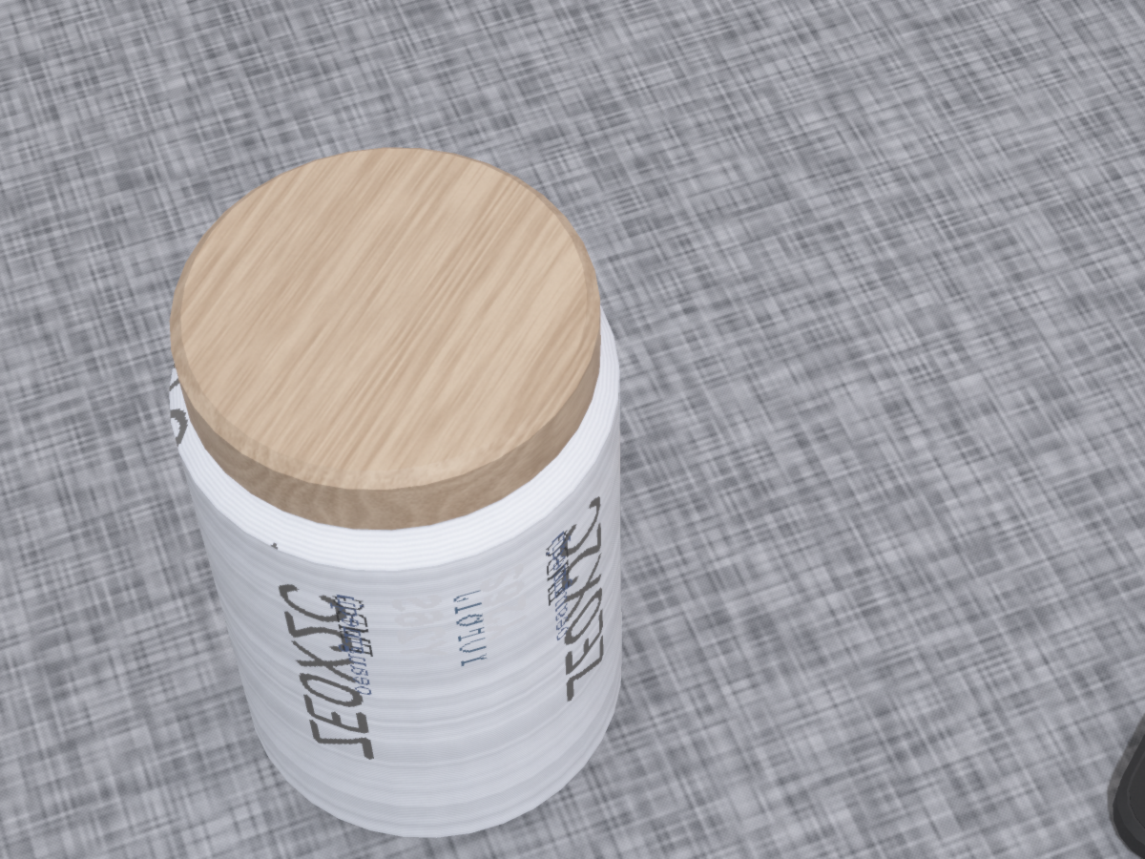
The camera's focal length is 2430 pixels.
From the camera, how far is the jar at (407, 483)? Report lengths in inches.
Somewhere near 14.0in.

Report the depth value at the spot at (570, 509). Report lengths in inches.
Its depth is about 14.9in.

In the actual world, the spot at (903, 387) is how far from the jar at (407, 483)? Report lengths in inches.
About 7.1in apart.

